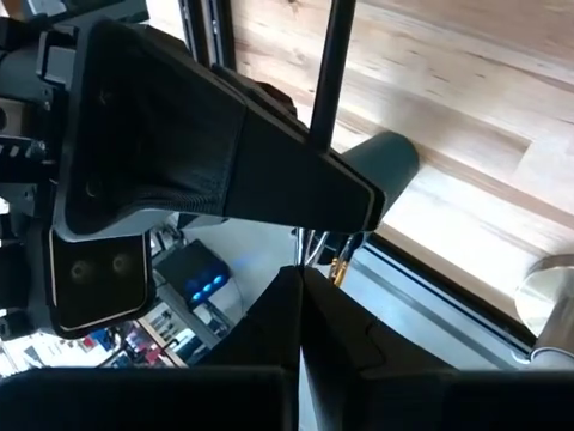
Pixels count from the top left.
How far does point (549, 211) lie from the point of view of this shot? Measure in metres. Tell me briefly.
0.309 m or so.
which one is more distant point (476, 141) or point (26, 170)
Tell me briefly.
point (476, 141)
From the camera's point of view, is point (525, 272) or point (536, 98) farther away? Tell me briefly.
Point (525, 272).
